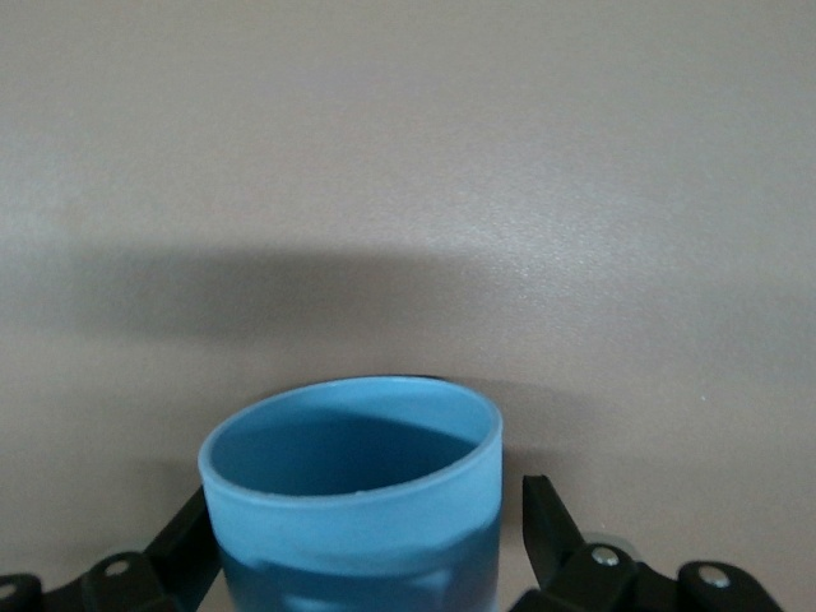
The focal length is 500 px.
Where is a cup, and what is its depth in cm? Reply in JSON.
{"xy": [321, 517], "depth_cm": 10.3}
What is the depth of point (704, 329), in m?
0.17
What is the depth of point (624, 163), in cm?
16.3
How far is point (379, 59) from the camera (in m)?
0.16
